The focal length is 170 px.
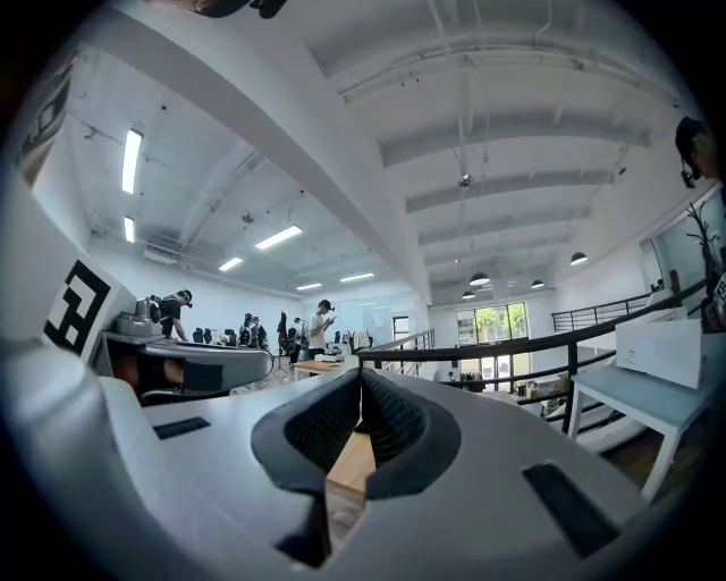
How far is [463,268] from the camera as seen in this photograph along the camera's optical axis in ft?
19.28

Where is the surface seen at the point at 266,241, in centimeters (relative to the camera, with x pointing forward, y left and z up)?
(291.6, 180.4, 82.8)

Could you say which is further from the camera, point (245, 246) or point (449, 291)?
point (449, 291)

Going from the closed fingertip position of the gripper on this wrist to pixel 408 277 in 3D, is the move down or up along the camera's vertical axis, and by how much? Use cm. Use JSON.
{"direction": "up", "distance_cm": 20.7}

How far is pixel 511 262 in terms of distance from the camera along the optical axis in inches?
202.85

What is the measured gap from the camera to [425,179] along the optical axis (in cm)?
280.9

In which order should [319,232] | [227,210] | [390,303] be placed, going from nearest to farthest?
[227,210] < [319,232] < [390,303]

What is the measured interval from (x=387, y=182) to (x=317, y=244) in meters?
2.94

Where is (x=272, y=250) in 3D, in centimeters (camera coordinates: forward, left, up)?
(492.6, 278.2, 109.1)

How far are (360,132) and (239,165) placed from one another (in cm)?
177.9

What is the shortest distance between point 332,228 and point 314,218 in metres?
0.59

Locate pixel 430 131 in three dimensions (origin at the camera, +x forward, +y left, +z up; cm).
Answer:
(181.5, -95.5, 215.8)

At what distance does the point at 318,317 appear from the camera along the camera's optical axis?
2.62 m

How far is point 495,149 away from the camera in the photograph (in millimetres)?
1925

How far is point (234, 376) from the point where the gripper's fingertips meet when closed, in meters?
0.09

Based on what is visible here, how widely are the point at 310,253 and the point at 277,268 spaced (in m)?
1.92

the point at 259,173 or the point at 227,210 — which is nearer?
the point at 259,173

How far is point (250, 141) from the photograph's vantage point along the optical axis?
2.227 feet

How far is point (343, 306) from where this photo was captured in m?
6.33

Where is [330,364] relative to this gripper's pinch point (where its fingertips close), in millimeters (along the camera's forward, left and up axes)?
(1812, 369, -899)

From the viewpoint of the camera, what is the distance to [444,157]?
2257 mm

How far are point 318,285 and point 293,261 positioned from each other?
142.0 centimetres

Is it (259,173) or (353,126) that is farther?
(259,173)

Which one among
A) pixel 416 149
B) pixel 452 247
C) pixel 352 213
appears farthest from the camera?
pixel 452 247

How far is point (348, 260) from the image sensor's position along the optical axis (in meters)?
5.99

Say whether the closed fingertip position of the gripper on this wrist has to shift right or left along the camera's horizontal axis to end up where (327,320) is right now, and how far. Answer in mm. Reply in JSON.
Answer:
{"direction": "left", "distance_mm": 560}

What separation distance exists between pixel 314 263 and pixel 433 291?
15.666ft
